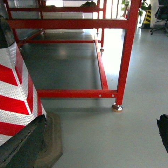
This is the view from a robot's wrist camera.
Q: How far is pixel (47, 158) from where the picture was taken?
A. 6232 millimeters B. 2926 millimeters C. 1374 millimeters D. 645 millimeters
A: D
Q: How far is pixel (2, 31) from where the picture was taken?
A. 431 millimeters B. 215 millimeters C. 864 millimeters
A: A
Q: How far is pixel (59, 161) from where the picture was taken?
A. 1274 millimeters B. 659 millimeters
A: B
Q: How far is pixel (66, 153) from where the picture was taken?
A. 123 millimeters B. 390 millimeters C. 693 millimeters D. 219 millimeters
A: C
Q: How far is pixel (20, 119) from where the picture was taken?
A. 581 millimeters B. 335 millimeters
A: A
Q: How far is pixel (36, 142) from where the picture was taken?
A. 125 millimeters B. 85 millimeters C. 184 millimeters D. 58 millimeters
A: B
